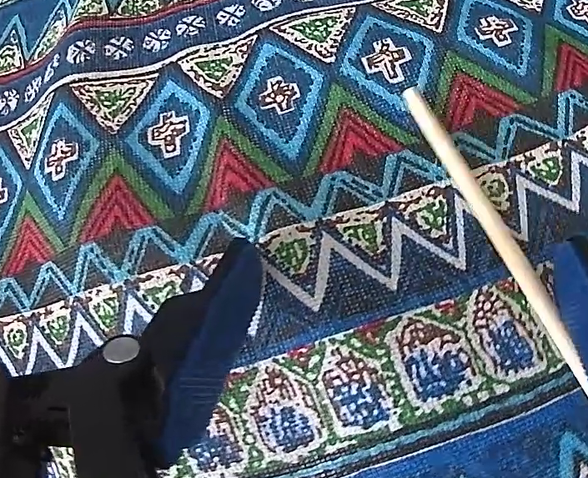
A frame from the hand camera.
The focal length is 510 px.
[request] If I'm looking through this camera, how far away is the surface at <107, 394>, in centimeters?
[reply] That's 7.6 cm.
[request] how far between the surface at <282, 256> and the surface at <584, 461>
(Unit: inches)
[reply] roughly 3.6 in
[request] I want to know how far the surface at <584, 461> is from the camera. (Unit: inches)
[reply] The depth is 4.0 in.
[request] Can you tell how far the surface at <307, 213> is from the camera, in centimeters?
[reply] The camera is 13.6 cm from the surface at <307, 213>.
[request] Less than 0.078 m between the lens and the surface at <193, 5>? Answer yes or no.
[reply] no
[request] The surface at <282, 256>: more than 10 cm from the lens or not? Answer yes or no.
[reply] yes
